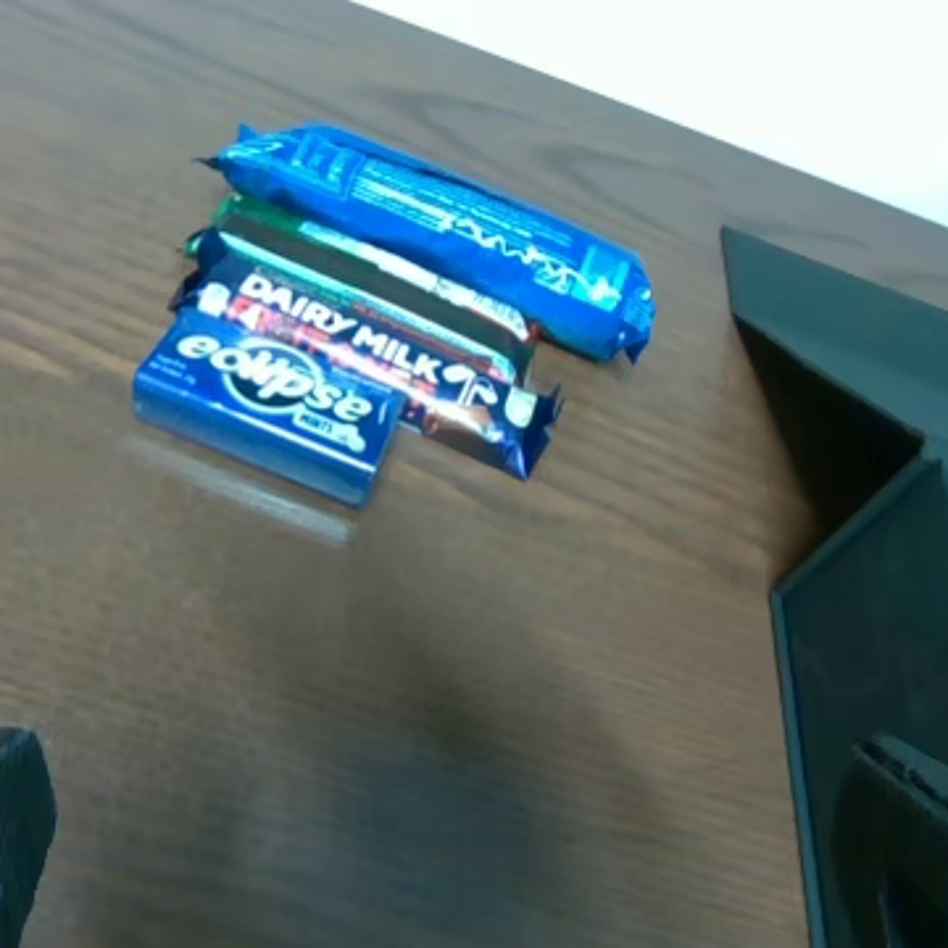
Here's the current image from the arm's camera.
the shiny blue foil packet at column 356, row 185 vertical misalignment, end effector frame = 2.8cm up
gap fingertips the blue wrapper at column 246, row 393 = 18.5cm
forward distance from the fingertips along the gripper's axis to the shiny blue foil packet at column 356, row 185 = 26.6cm
the shiny blue foil packet at column 356, row 185 lateral displacement from the gripper axis = 2.9cm left
